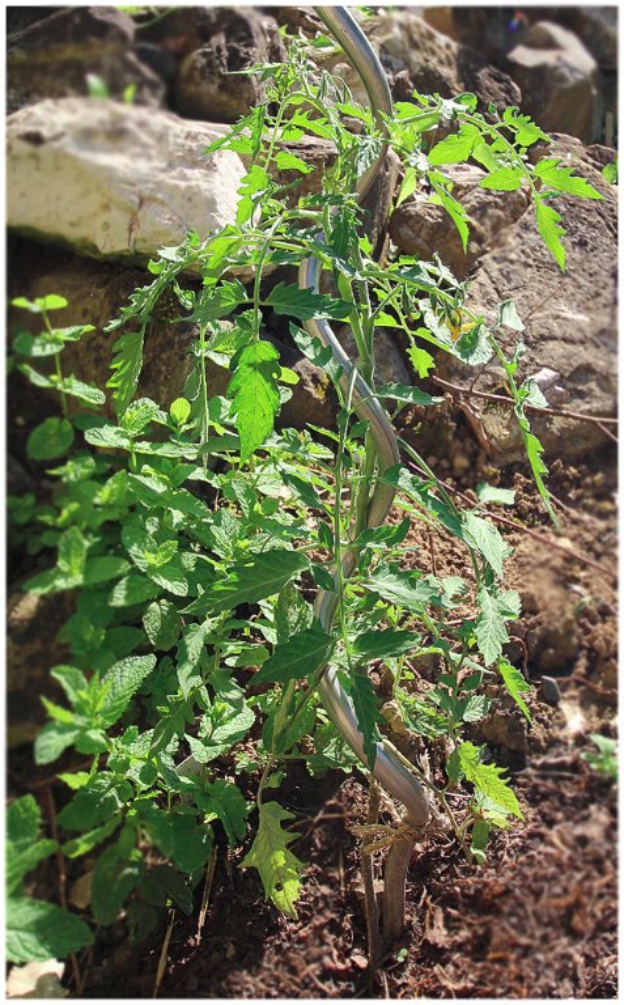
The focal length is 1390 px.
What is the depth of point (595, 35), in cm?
118.9
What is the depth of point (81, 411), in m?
1.141
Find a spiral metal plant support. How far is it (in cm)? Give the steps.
Location: (377, 504)
Edge pixels: (338, 7), (390, 936)
Span in pixels = √((390 − 338)² + (936 − 7)²) = 930 px
True span ≈ 80.0 cm
Distance from the camera = focal length × true span ÷ span in pixels = 1390 × 80.0 ÷ 930 = 119.6 cm
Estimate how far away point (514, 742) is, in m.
1.387
